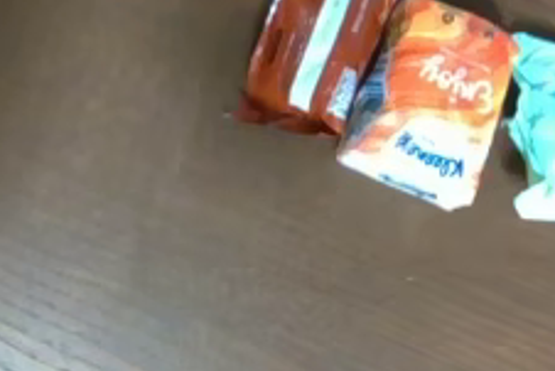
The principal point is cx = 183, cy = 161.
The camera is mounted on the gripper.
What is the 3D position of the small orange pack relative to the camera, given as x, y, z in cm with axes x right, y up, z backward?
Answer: (9.5, 2.3, -30.5)
